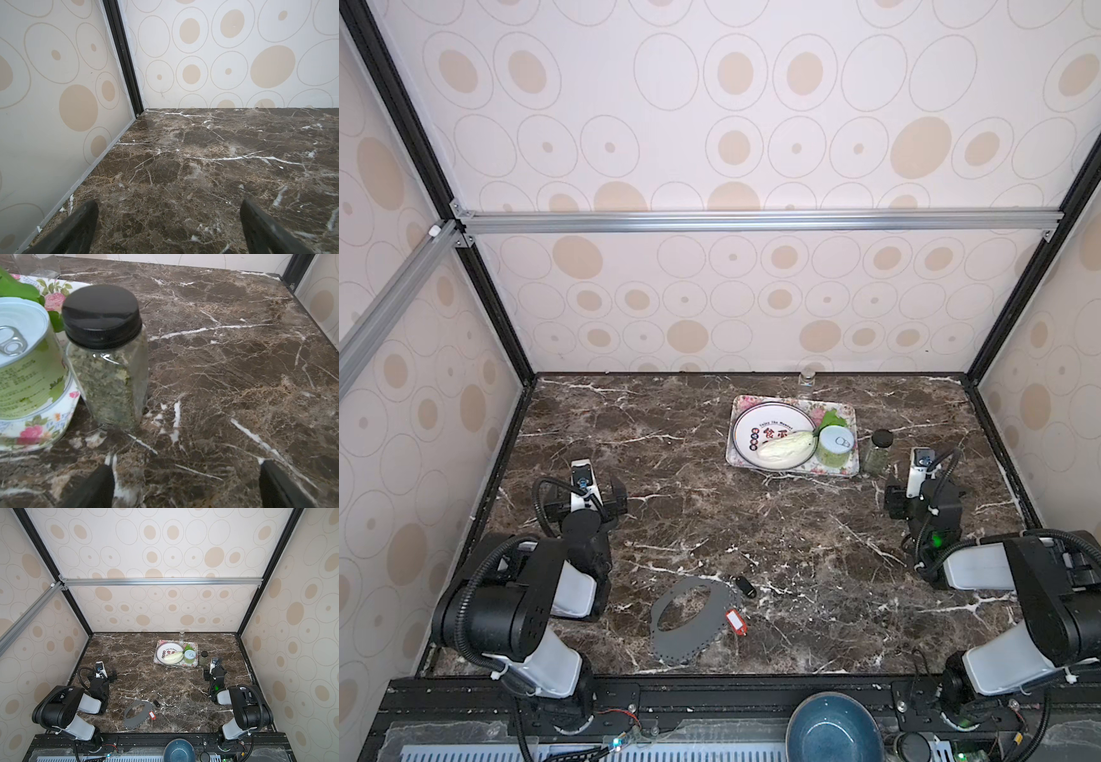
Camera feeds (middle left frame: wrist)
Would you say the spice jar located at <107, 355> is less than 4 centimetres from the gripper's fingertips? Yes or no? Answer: No.
